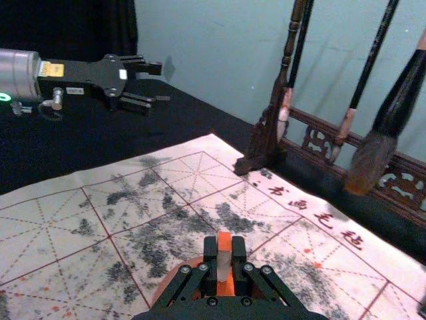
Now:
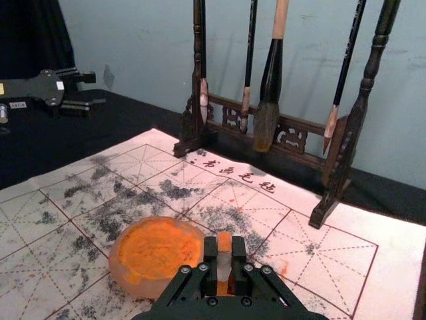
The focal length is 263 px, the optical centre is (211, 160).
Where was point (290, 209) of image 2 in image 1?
[387, 281]
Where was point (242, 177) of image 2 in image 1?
[319, 217]
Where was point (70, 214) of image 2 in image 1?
[110, 228]
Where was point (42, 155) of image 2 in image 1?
[91, 145]
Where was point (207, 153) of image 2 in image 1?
[273, 176]
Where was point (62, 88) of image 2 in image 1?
[124, 77]
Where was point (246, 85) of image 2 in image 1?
[352, 106]
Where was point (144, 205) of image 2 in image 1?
[196, 234]
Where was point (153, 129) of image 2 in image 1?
[211, 134]
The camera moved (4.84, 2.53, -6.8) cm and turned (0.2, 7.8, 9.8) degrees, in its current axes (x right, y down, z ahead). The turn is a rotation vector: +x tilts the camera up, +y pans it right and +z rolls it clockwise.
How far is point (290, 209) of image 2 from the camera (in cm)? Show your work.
Match in image 1: (387, 281)
Lens distortion: small
Corrected for the turn = (387, 281) rotated by (-0.2, -7.8, -9.8) degrees = (356, 246)
Shift in x = 356 - 290 = 66 px
Pixels from centre = 356 - 211 = 145 px
Depth = (focal length · move right - pixels from centre · move ahead) / shift = (263 · 4.84 - 145 · (-6.8)) / 66 = (1272.92 - (-986)) / 66 = 2258.92 / 66 = 34.2 cm
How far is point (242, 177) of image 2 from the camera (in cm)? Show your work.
Match in image 1: (319, 217)
Lens distortion: small
Corrected for the turn = (319, 217) rotated by (-0.2, -7.8, -9.8) degrees = (287, 200)
Shift in x = 287 - 242 = 45 px
Pixels from centre = 287 - 211 = 76 px
Depth = (focal length · move right - pixels from centre · move ahead) / shift = (263 · 4.84 - 76 · (-6.8)) / 45 = (1272.92 - (-516.8)) / 45 = 1789.72 / 45 = 39.8 cm
